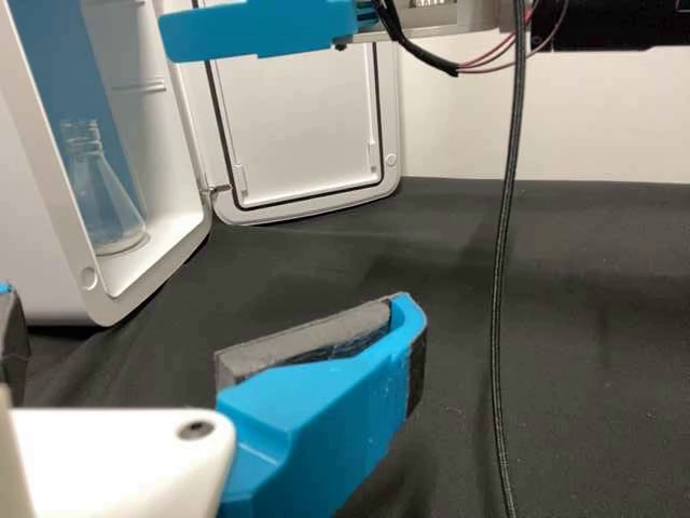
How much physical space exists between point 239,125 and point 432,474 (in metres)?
0.49

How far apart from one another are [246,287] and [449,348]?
0.722ft

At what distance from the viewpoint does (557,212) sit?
0.59 meters

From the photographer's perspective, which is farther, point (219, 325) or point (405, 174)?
point (405, 174)

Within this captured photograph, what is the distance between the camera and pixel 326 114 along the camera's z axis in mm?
643

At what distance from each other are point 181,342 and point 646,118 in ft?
2.08

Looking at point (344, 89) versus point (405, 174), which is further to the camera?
point (405, 174)

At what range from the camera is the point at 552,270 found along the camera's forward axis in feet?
1.53

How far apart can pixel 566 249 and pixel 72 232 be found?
0.46m

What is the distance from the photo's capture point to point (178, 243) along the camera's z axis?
56.6 cm

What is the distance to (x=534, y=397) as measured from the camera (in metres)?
0.32

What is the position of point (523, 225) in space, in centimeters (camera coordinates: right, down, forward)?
(21.2, -4.2, 57.0)

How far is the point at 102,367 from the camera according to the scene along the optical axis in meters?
0.39

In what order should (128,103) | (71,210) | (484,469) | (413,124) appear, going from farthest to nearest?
(413,124) → (128,103) → (71,210) → (484,469)

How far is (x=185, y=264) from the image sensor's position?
55.8 centimetres

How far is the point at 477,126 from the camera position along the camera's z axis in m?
0.72

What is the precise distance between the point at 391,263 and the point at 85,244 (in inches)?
11.20

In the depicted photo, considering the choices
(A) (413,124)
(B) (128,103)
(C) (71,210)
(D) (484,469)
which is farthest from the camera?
(A) (413,124)

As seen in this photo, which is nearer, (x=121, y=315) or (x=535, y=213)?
(x=121, y=315)

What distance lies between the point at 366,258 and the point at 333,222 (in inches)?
4.93

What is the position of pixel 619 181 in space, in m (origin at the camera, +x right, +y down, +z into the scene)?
(0.379, -0.108, 0.670)

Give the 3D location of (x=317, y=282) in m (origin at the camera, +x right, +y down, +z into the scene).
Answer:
(-0.026, 0.022, 0.488)

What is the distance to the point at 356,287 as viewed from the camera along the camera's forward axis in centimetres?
46.9
